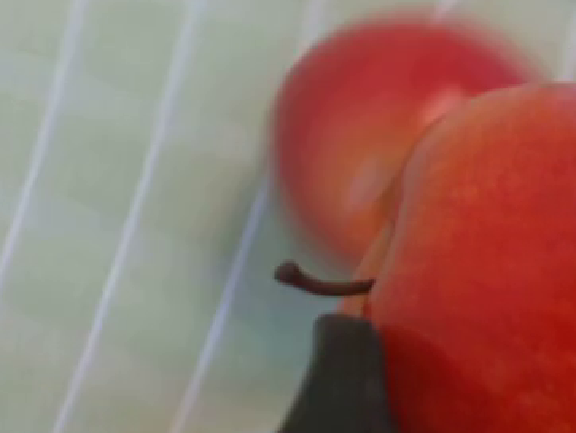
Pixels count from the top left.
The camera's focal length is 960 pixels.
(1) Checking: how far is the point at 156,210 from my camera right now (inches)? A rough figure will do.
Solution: ~13 in
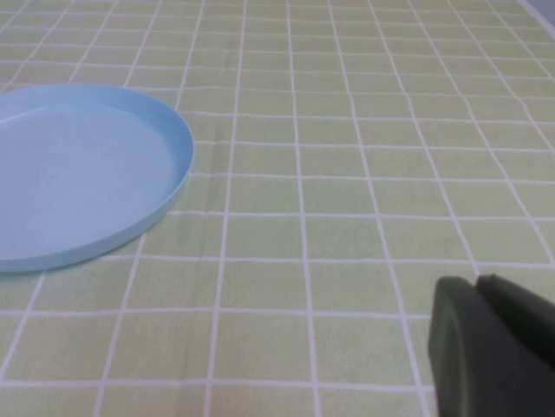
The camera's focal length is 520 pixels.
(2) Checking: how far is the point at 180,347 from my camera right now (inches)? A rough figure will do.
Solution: ~10 in
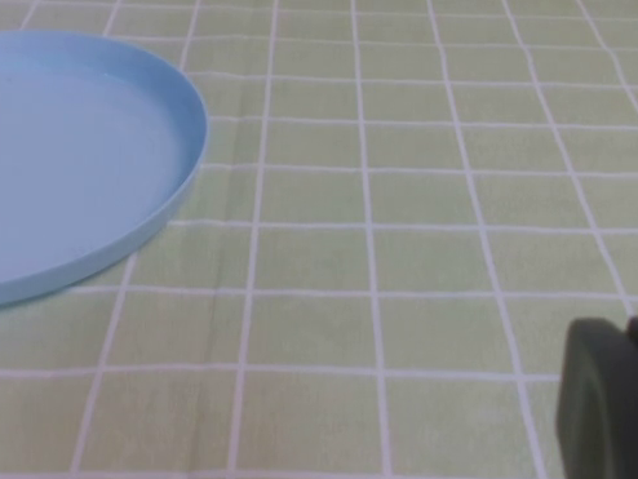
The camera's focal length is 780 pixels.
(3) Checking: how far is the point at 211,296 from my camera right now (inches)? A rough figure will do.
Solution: ~12 in
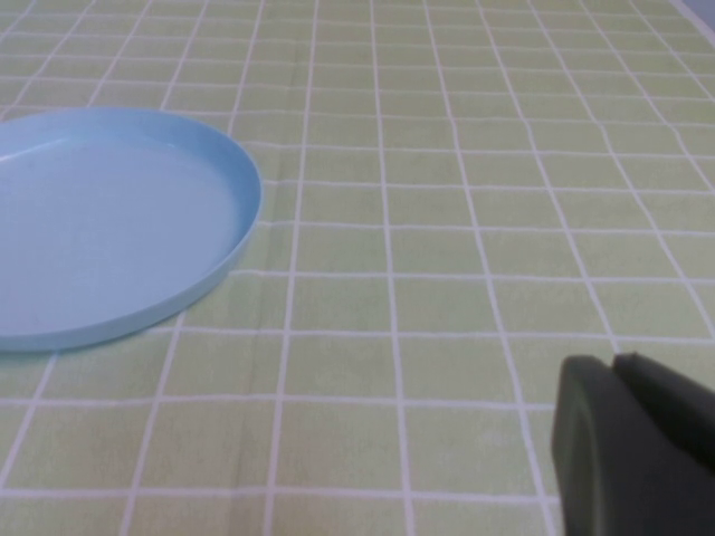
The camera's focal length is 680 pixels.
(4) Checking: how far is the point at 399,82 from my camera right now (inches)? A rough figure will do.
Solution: ~19 in
